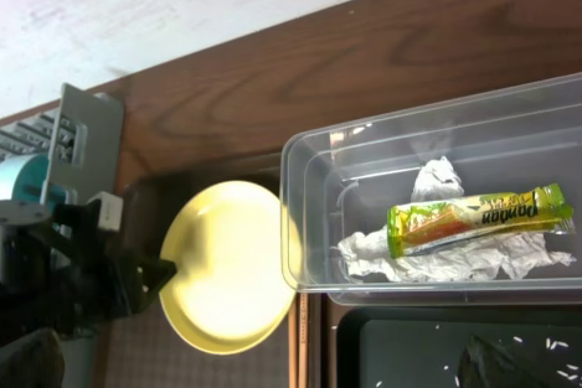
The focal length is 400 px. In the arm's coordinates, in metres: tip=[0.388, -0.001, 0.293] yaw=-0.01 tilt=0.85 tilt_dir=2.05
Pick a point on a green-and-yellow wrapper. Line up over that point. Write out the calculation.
Green-and-yellow wrapper: at (434, 223)
Going straight down, the gripper lands at: (421, 347)
Gap right in the picture ≈ 0.025 m
Gap up in the picture ≈ 0.098 m
Picture right, in the arm's axes = (cos(yaw), sin(yaw)) = (cos(-0.01), sin(-0.01)) = (1.000, -0.010)
Picture up, in the arm's axes = (-sin(yaw), cos(yaw)) = (0.010, 1.000)
Move = gap right · picture right + gap up · picture up = 0.025 · (1.000, -0.010) + 0.098 · (0.010, 1.000) = (0.026, 0.098) m
New position = tip + move = (0.388, -0.001) + (0.026, 0.098) = (0.414, 0.097) m
Length of the move = √(0.026² + 0.098²) = 0.101 m
Lined up before moving (within 0.02 m)? 0.101 ≥ 0.02, so no
